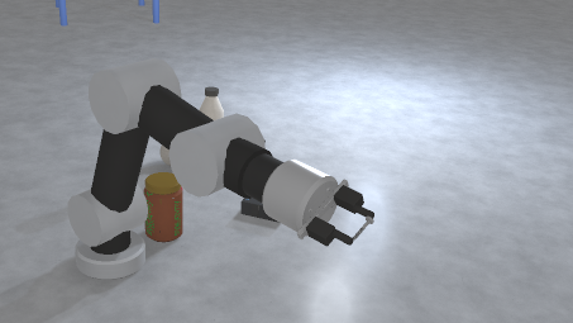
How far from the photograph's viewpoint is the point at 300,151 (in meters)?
1.531

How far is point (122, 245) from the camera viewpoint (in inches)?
39.67

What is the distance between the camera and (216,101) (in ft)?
4.534

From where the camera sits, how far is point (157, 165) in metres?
1.405

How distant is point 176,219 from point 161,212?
34 millimetres

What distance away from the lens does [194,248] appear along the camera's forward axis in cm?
110.1

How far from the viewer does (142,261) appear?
40.57 inches

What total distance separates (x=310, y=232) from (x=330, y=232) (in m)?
0.024

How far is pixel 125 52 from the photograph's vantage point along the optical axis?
224.7 centimetres

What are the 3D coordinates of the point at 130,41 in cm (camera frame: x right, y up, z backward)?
(-59.0, 45.5, -239.8)

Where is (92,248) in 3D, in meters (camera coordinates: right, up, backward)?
(-0.313, -0.141, -1.007)

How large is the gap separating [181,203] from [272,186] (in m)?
0.410

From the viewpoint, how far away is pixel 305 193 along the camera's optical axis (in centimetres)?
70.9

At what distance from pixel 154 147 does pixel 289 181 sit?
83.4 cm

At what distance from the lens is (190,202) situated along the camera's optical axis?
125.8cm

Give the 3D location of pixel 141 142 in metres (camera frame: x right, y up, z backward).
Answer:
(-0.208, 0.027, -0.899)
